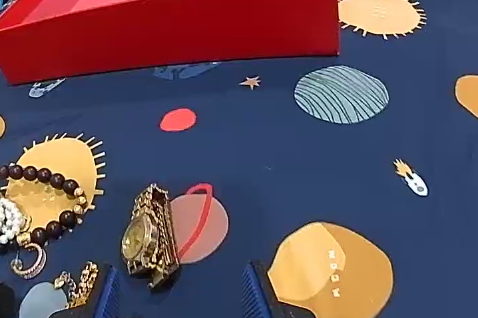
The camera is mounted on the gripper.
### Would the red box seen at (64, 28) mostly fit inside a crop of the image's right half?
No.

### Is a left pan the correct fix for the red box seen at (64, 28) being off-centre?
Yes.

